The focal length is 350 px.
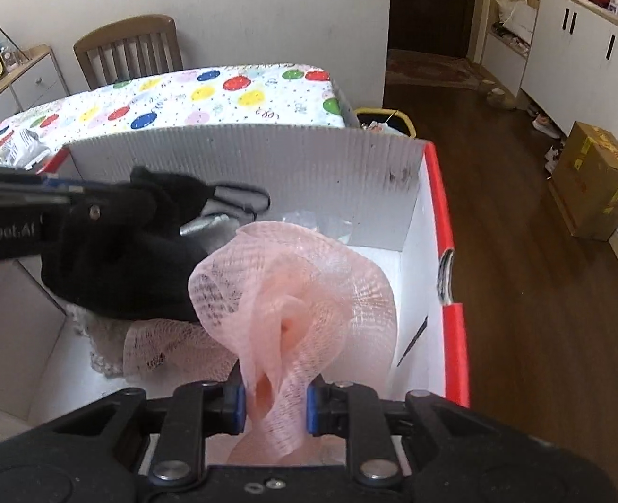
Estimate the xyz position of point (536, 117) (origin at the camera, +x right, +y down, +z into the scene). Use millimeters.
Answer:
(1519, -919, 1862)

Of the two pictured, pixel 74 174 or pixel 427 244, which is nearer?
pixel 427 244

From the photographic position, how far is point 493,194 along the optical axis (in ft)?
4.70

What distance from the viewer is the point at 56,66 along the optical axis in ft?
3.25

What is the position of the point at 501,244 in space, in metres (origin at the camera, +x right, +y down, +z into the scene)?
(0.761, -0.042, 1.248)

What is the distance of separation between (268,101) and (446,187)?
119.8 cm

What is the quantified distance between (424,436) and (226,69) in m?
0.61

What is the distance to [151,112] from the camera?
454mm

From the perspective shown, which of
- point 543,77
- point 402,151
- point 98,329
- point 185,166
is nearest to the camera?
point 98,329

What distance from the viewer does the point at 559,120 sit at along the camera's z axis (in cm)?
157.9

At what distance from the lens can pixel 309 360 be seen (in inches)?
4.58

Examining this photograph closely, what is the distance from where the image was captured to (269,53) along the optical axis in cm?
112.9

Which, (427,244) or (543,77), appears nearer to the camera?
(427,244)

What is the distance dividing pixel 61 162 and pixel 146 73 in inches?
44.81

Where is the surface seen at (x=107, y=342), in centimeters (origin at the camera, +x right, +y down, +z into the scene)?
(-11.3, 5.0, 17.1)

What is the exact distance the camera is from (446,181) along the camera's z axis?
1.47 m

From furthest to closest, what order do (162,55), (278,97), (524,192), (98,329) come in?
(524,192) > (162,55) > (278,97) > (98,329)

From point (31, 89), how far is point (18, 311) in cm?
121.7

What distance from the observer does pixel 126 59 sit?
3.457ft

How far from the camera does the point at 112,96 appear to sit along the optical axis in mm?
518

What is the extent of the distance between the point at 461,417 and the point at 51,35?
5.172 feet

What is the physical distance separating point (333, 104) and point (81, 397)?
0.43m

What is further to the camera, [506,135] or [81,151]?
[506,135]
